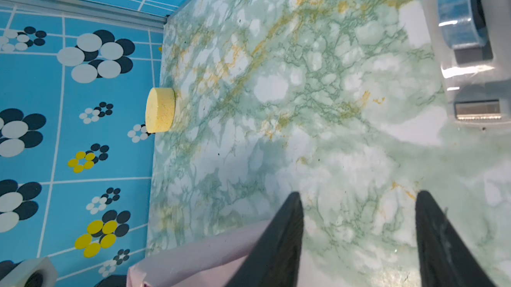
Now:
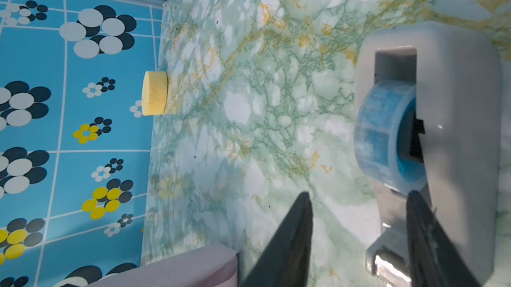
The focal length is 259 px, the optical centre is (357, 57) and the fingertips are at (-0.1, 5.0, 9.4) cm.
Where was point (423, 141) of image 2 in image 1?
[485, 6]
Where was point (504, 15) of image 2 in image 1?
out of view
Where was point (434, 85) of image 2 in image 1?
out of view
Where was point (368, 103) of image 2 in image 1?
out of view
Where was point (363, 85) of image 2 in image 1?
out of view
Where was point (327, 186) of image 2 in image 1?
[381, 115]
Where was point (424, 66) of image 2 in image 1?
out of view
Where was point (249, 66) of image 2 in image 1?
[283, 46]
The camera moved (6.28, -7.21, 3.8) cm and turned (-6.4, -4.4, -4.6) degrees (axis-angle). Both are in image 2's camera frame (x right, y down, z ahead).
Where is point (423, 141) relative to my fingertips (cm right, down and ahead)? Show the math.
In image 1: (485, 6)
Lens distortion: small
Without the rotation = (485, 6) rotated by (6.4, 4.4, 4.6) degrees = (520, -16)
Shift in y = -16 − 141 = -157 px
Pixels from centre = -16 − 57 = -73 px
Depth = (focal length × move down − pixels from centre × move ahead) ÷ shift = (259 × (-7.21) − (-73) × 3.8) ÷ (-157) = (-1867.39 − (-277.4)) ÷ (-157) = -1589.99 ÷ (-157) = 10.1 cm
Right of the camera ≈ 2.5 cm
Down from the camera ≈ 3.1 cm
Offset = (right, down, depth) − fingertips = (2.5, 3.1, 10.1) − (-0.1, 5.0, 9.4) = (2.6, -1.9, 0.7) cm
Between the fingers? maybe
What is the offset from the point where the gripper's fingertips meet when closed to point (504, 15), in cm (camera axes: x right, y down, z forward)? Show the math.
In image 1: out of view, so can't triangulate
Depth ≈ 13.0 cm
Right of the camera = (x − centre x) × depth ÷ focal length = (504 − 357) × 13.0 ÷ 259 = 7.4 cm
Down from the camera = (y − centre y) × depth ÷ focal length = (15 − 57) × 13.0 ÷ 259 = -2.1 cm
Offset = (right, down, depth) − fingertips = (7.4, -2.1, 13.0) − (-0.1, 5.0, 9.4) = (7.5, -7.1, 3.6) cm
Between the fingers? no
